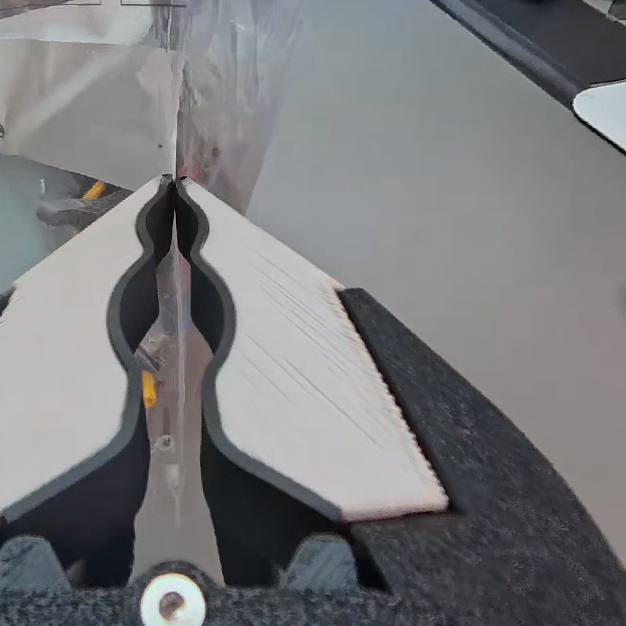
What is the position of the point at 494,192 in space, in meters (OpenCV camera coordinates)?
(0.097, -0.073, 0.356)

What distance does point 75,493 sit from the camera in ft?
0.212

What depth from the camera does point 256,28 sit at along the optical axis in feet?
0.463

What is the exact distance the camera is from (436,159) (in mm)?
370

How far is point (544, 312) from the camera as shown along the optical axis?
0.303 meters

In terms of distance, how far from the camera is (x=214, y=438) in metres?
0.073

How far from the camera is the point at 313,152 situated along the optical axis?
36.4 cm

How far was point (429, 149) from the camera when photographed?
37.6cm

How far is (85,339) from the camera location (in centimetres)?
8.2

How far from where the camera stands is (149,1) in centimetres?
12.7
